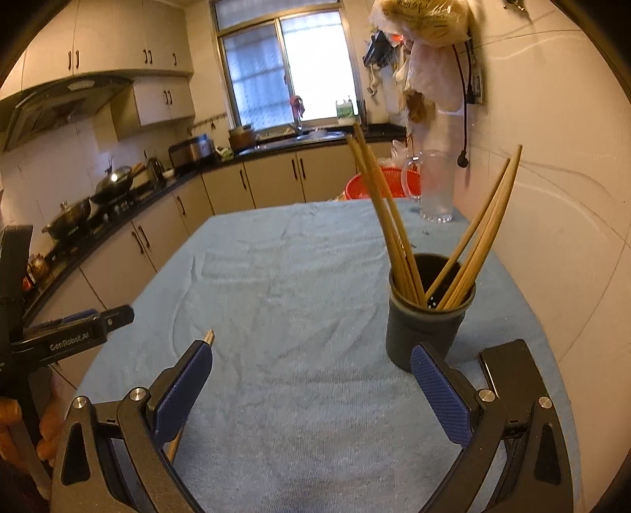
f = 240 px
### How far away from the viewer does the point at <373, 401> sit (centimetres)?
20.7

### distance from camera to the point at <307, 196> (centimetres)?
158.0

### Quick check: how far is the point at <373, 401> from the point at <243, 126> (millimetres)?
2028

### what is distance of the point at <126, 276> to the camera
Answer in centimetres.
92.0

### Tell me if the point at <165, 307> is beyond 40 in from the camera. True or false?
false

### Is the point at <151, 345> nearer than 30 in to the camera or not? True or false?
true

